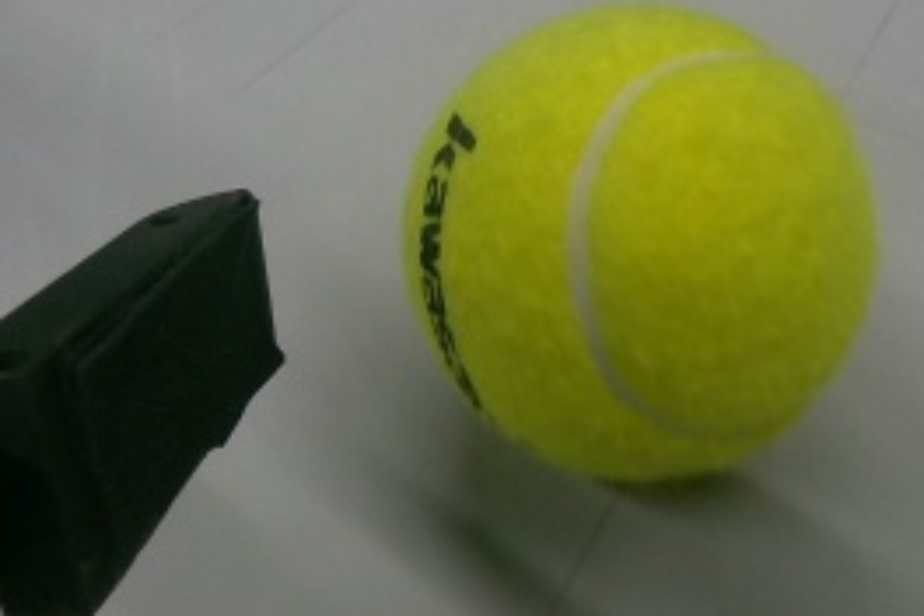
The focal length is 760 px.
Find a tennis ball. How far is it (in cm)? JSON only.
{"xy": [638, 215], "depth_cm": 8.1}
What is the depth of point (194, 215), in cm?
8.1
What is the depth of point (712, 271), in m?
0.081
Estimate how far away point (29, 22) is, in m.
0.188
